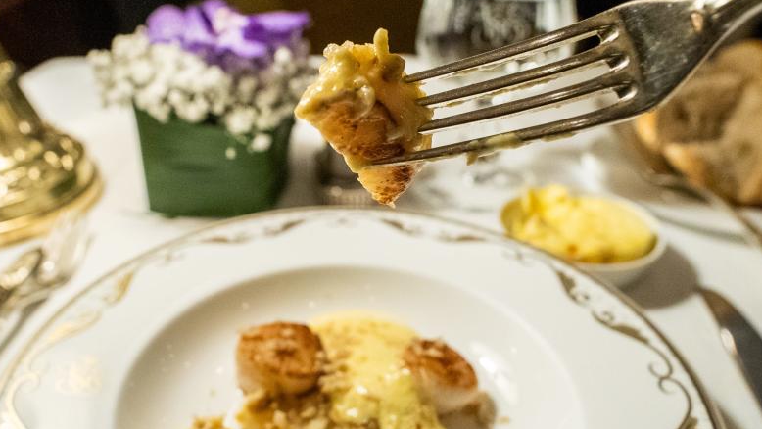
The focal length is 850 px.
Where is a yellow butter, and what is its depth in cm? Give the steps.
Location: (578, 226)
Edges: (503, 209), (654, 242)
Apparent size = sqrt((654 - 503)**2 + (242 - 209)**2) = 155 px
True size ~ 8.1 cm
Distance from the camera = focal length * true size / apparent size = 850 * 8.1 / 155 = 44.4 cm
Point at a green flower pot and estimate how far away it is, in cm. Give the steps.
Location: (210, 167)
Edges: (143, 160), (284, 179)
Apparent size = sqrt((284 - 143)**2 + (179 - 160)**2) = 142 px
True size ~ 8.3 cm
Distance from the camera = focal length * true size / apparent size = 850 * 8.3 / 142 = 49.7 cm
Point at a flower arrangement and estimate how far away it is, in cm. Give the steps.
Location: (210, 103)
Edges: (202, 3), (219, 214)
Apparent size = sqrt((219 - 202)**2 + (214 - 3)**2) = 212 px
True size ~ 12.0 cm
Distance from the camera = focal length * true size / apparent size = 850 * 12.0 / 212 = 48.1 cm
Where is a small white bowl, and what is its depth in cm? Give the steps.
Location: (625, 266)
Edges: (509, 235), (666, 241)
Apparent size = sqrt((666 - 509)**2 + (241 - 235)**2) = 157 px
True size ~ 7.8 cm
Distance from the camera = focal length * true size / apparent size = 850 * 7.8 / 157 = 42.2 cm
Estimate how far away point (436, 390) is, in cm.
37.6
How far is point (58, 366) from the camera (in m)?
0.372
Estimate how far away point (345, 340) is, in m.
0.408
